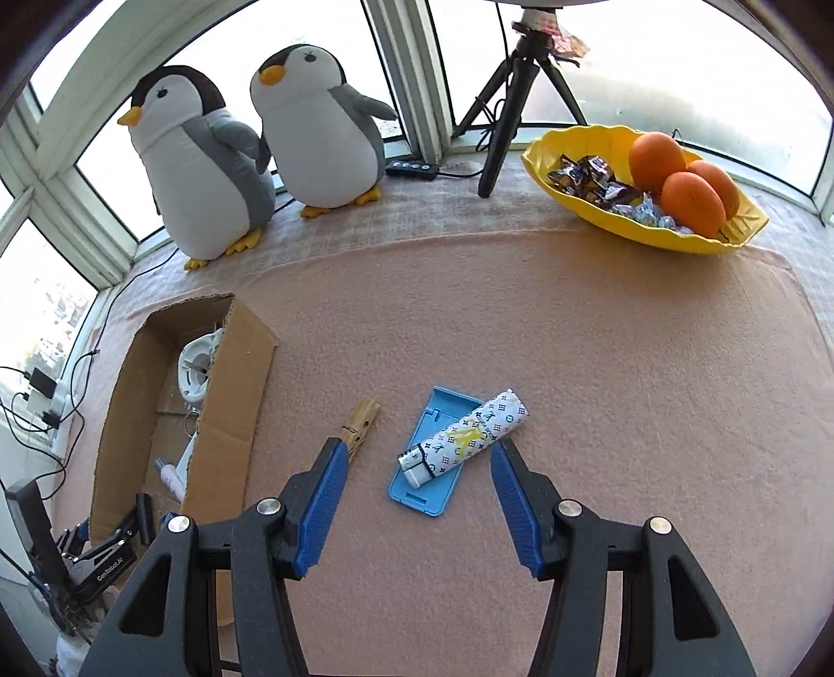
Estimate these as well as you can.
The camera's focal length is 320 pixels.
Query: If the column index for the wooden clothespin were accidentally copied from the patterned tube, would it be too small or too large, with columns numbered left to right?
A: too small
B: too large
Result: B: too large
Query: Facing the camera, which way do I nudge the wooden clothespin so it gets nearer the patterned tube, my left or right?
A: right
B: left
Result: B: left
Query: If this photo were flipped top-to-bottom, on which side of centre would the yellow bowl located at (598, 139) be: right or left?
A: left
B: right
Result: B: right
Query: Is the left half of the image free of the cardboard box located at (146, 414)?
A: no
B: yes
Result: A: no
Query: Where would you grab the cardboard box located at (146, 414), its right or left side, to pull it out toward the nearest side edge of the image?
A: left
B: right
Result: A: left
